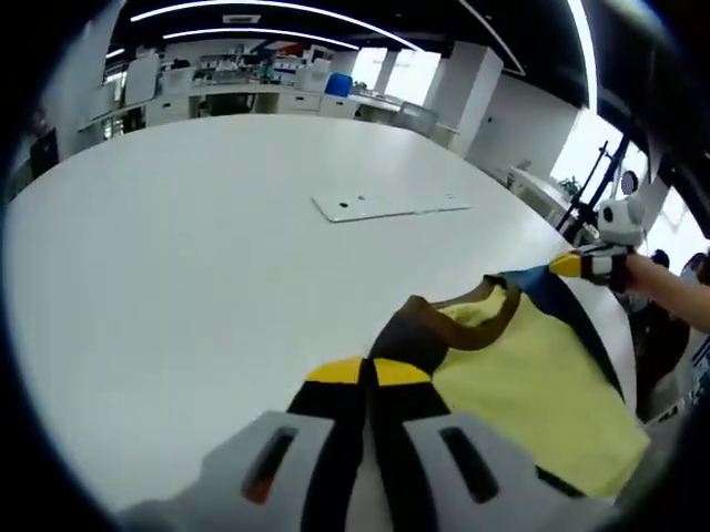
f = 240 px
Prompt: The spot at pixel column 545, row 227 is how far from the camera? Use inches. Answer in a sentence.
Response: From the viewpoint of this photo, the spot at pixel column 545, row 227 is 21.0in away.

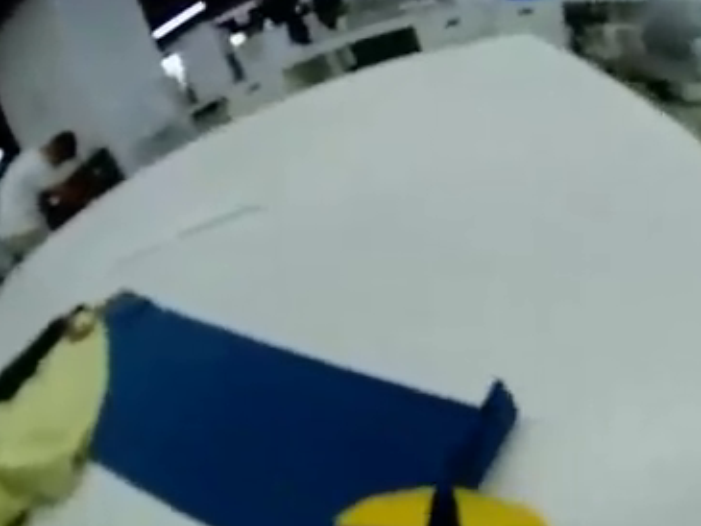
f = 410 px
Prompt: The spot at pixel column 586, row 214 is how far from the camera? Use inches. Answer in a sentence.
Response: From the viewpoint of this photo, the spot at pixel column 586, row 214 is 9.2in away.

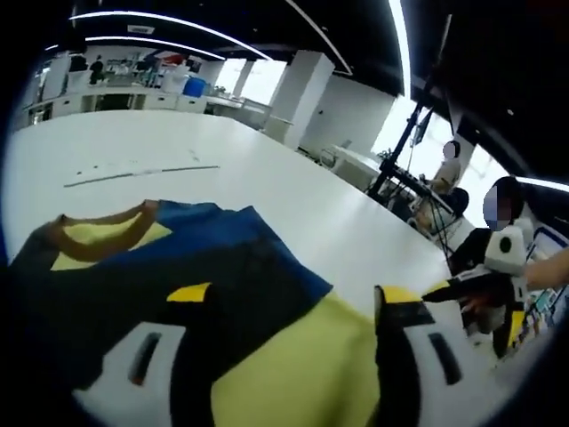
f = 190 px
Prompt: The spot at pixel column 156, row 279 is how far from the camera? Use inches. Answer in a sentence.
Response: From the viewpoint of this photo, the spot at pixel column 156, row 279 is 4.3in away.

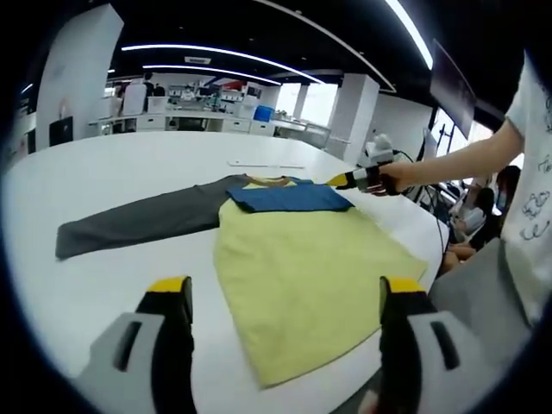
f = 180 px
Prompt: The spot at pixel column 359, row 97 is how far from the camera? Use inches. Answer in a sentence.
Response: From the viewpoint of this photo, the spot at pixel column 359, row 97 is 148.9in away.

